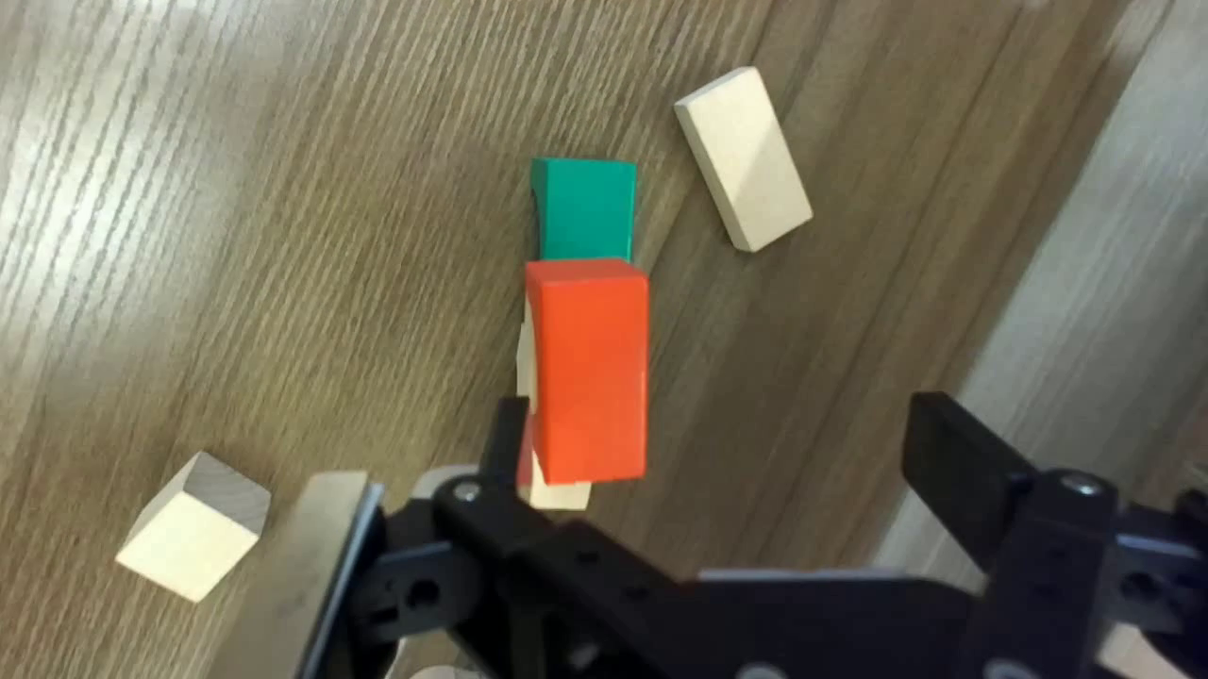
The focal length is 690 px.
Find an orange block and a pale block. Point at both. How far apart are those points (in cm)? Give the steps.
Orange block: at (589, 293), depth ≈ 18.8 cm
Pale block: at (728, 114), depth ≈ 23.9 cm
Gap in the image plane ≈ 8.0 cm
Depth gap = 23.9 - 18.8 = 5.1 cm
Straight-line distance = √(gap in the image plane² + depth gap²) = √(8.0² + 5.1²) = 9.5 cm
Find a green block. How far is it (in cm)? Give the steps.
Position in the image: (585, 190)
Edges: (537, 208), (633, 211)
Apparent size = √((633 - 537)² + (211 - 208)²) = 96 px
Actual size ≈ 3.1 cm
Distance = focal length × actual size / apparent size = 690 × 3.1 / 96 = 22.3 cm
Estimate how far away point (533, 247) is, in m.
0.250
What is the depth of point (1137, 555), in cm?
10.6
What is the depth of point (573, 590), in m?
0.084
